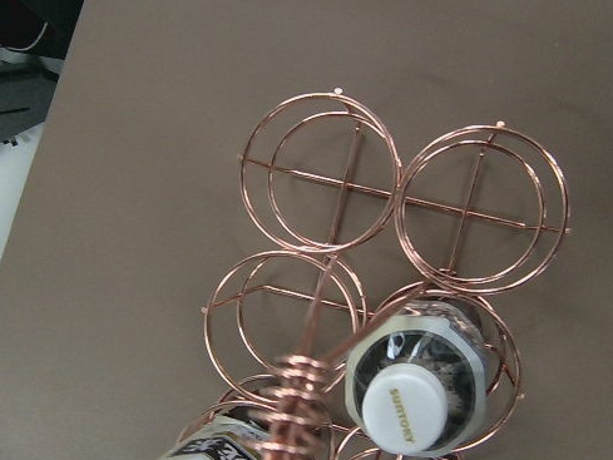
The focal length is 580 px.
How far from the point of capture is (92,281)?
0.497 metres

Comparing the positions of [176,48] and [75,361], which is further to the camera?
[75,361]

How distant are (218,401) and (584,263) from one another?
0.973ft

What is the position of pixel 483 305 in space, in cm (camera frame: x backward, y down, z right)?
(-40.8, 5.3, 12.5)

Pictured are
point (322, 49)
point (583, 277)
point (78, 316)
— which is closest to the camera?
point (583, 277)

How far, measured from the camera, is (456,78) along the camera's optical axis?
1.373ft

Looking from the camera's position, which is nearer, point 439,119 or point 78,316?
point 439,119

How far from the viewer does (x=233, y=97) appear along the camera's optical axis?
0.460m

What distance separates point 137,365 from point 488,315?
0.288 metres

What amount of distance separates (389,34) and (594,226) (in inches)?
7.84

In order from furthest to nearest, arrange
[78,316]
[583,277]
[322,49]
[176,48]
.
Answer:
[78,316], [176,48], [322,49], [583,277]

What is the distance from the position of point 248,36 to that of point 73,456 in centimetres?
38.6

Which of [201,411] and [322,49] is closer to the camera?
[322,49]

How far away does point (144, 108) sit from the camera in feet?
1.571

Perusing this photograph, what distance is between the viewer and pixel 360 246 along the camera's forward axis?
44.0 centimetres

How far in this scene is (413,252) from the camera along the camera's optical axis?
0.421 meters

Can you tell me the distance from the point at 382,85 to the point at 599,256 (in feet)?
0.639

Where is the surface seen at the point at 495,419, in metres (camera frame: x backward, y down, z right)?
(-0.422, 0.139, 0.139)

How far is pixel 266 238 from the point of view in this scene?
0.459 metres

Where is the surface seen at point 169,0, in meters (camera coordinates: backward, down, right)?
(-0.470, -0.181, -0.108)

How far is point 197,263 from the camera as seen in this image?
18.61 inches

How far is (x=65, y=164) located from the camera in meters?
0.499

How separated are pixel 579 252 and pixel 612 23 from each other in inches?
6.15
